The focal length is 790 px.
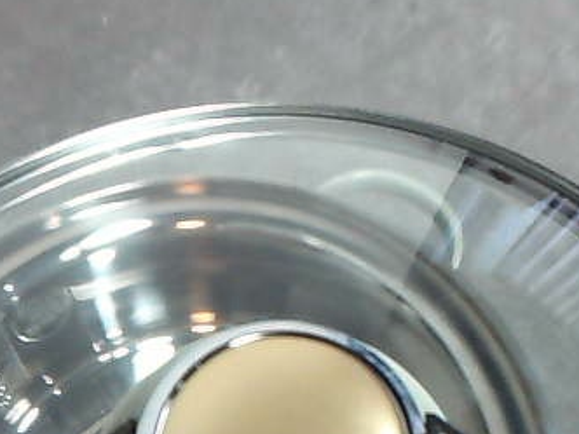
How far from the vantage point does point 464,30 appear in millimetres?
592

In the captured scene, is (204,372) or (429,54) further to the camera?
(429,54)

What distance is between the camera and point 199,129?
21.5cm

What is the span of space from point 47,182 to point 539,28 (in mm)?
479

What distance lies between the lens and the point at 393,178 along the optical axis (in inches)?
8.65

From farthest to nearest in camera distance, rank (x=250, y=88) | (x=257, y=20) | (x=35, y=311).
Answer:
(x=257, y=20)
(x=250, y=88)
(x=35, y=311)

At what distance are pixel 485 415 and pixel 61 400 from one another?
0.372 feet

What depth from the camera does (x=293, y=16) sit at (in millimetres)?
594

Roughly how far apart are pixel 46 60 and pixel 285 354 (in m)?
0.483

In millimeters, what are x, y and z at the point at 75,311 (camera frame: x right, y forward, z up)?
(-56, 206, -25)

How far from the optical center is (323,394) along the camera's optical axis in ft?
0.383

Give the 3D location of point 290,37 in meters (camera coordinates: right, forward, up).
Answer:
(0.001, 0.581, 0.128)

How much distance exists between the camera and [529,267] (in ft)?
0.707

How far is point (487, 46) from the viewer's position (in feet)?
1.909

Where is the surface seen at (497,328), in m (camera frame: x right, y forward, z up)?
(0.058, 0.219, -0.031)

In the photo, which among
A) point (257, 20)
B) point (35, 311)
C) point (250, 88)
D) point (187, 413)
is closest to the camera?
point (187, 413)

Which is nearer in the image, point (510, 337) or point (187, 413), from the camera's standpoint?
point (187, 413)

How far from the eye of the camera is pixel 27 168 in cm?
20.2

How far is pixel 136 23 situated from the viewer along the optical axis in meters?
0.582

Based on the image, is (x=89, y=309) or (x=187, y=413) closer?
(x=187, y=413)

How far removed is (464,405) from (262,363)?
0.110 meters

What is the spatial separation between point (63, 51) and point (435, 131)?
40.7cm

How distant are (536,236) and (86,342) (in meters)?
0.123
